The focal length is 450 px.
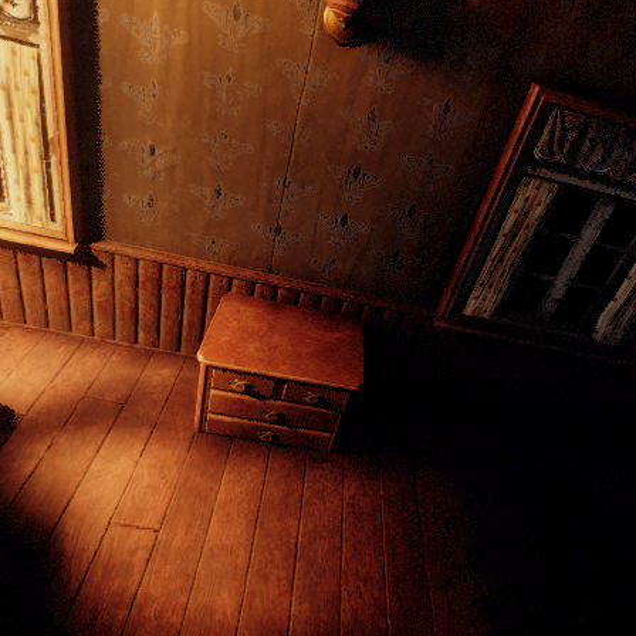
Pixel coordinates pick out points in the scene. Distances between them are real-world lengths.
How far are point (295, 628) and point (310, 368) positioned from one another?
125cm

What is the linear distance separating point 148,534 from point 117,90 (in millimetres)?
2384

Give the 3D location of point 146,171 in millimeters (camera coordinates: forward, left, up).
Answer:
(2766, 1020, 898)

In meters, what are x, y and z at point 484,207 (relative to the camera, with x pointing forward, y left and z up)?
(2.66, -1.03, 0.68)

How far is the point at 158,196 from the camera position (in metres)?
2.86

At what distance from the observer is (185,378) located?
347cm

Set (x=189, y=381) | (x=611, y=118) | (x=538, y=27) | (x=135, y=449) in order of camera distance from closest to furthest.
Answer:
1. (x=538, y=27)
2. (x=611, y=118)
3. (x=135, y=449)
4. (x=189, y=381)

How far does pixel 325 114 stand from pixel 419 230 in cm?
94

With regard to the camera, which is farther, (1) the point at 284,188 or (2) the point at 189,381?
(2) the point at 189,381

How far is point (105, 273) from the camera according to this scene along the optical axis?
3.20 metres

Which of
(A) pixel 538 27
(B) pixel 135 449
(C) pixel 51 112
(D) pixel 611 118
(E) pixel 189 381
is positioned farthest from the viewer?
(E) pixel 189 381

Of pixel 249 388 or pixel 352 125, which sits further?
pixel 249 388

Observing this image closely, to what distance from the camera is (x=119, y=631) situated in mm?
2301

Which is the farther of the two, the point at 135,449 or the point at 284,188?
the point at 135,449

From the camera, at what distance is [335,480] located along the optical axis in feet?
10.0

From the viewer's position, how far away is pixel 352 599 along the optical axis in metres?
2.54

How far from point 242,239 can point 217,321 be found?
0.55 meters

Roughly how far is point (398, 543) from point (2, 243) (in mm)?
3100

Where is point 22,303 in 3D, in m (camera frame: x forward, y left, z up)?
(3.40, 2.04, 0.13)

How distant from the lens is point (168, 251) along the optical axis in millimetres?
3104

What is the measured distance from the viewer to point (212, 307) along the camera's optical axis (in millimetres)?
3314

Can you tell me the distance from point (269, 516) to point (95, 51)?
8.92 feet

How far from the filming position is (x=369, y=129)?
8.20 ft
